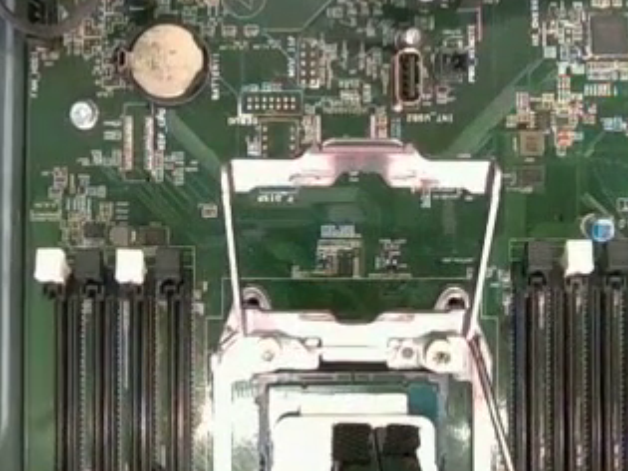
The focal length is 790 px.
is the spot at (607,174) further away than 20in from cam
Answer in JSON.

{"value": false}

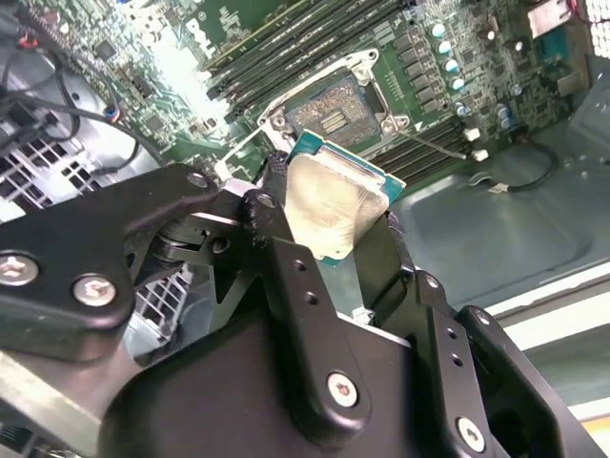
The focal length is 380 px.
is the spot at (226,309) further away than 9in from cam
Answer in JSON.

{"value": false}

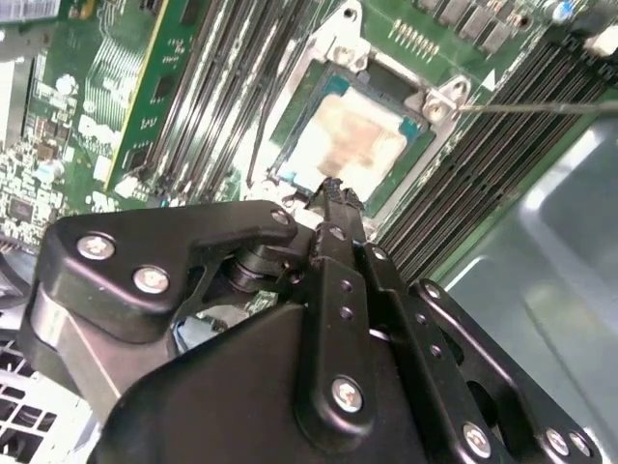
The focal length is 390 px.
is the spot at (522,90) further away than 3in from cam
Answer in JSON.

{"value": true}

